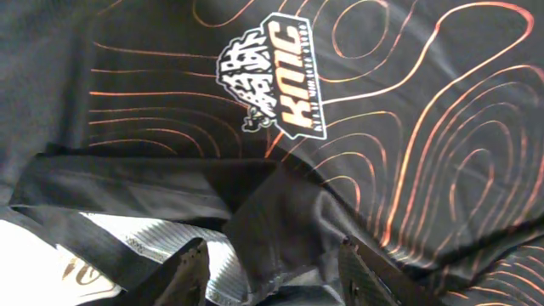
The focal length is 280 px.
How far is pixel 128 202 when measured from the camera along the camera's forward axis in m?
0.136

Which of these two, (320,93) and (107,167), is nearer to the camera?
(107,167)

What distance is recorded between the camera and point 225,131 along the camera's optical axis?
0.151m

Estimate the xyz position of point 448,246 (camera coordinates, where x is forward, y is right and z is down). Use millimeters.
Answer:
(186, 119, 63)

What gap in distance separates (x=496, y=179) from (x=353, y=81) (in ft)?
0.426

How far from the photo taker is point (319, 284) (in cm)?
15.7

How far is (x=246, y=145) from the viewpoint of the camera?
0.505 feet

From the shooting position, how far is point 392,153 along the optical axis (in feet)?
0.574

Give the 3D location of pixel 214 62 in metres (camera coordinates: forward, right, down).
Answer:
(0.150, -0.032, -0.050)

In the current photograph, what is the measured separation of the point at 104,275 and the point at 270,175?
3.75 inches

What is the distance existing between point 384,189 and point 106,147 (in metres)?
0.160

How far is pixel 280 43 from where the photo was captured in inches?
6.23

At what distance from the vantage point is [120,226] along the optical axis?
0.138m

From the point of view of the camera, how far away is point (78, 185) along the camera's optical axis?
0.130m

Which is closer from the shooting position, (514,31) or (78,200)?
(78,200)

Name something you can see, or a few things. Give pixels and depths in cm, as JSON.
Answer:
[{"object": "small orange-white logo", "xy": [272, 76], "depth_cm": 15.7}]

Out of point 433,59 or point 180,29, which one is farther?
point 433,59

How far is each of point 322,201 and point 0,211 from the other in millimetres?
157
